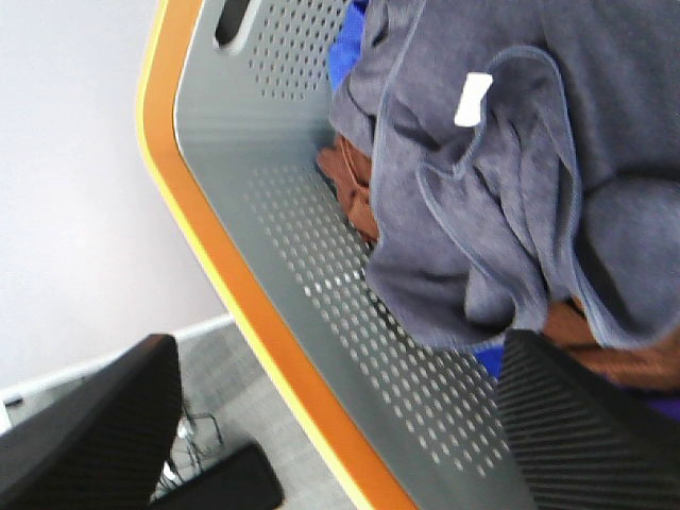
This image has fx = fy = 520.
Q: Determine if the end effector, advanced 200 millimeters along its pointing direction, would still be short of the blue cloth at [345, 50]. Yes or no?
A: yes
Q: Robot, how far forward along the approach axis is the grey perforated basket at [253, 96] from your fingertips in millimeters?
A: 311
Q: How far left/right, up/down and in/out from the fingertips is the small white tag at [478, 82] in millimeters? Count left and down and forward as positive.
A: (-73, -49, 170)
Q: Along the tool's pointing axis, how far past the tip is the brown cloth at [652, 367] in millimeters?
A: 129
Q: The grey perforated basket at [253, 96], left or right of the fingertips, and how much in millimeters? Use signs: + is left.
A: 60
Q: Is the blue cloth at [345, 50] left or right of the robot hand?
A: right
Q: Relative to my gripper, is the brown cloth at [652, 367] on the left or the right?
A: right
